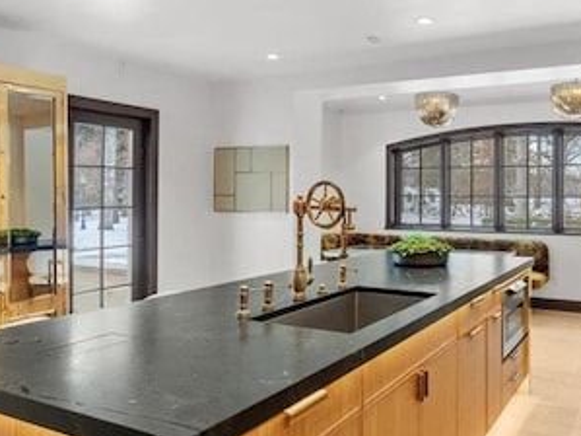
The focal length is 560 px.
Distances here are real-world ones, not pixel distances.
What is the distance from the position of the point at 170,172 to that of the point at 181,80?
0.90 metres

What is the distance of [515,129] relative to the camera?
6359 millimetres

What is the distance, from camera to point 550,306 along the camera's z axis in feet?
19.9

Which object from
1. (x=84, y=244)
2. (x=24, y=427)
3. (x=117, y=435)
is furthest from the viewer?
(x=84, y=244)

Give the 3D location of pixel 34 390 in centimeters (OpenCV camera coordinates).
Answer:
(-52, 36, 133)

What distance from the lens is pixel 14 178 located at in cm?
399

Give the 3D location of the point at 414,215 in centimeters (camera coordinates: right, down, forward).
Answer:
(170, -4, 734)

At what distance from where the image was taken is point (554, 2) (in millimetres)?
3056

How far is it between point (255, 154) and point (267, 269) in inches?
45.1

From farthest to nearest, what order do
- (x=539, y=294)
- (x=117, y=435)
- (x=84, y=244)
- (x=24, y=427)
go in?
(x=539, y=294), (x=84, y=244), (x=24, y=427), (x=117, y=435)

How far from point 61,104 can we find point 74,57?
0.82 metres

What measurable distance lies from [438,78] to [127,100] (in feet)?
8.90

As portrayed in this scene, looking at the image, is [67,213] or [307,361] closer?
[307,361]

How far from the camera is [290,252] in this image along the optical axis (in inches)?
218

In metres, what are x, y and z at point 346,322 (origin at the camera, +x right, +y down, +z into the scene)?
(0.27, 0.46, 2.52)

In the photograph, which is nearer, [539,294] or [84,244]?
[84,244]

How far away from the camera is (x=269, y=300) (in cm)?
209

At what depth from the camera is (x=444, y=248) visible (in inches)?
121

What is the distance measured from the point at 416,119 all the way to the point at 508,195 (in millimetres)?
1532

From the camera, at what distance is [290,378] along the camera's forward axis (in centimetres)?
131

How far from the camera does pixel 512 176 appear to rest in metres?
6.48

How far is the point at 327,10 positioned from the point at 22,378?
2.84 meters

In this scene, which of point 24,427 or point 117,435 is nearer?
point 117,435
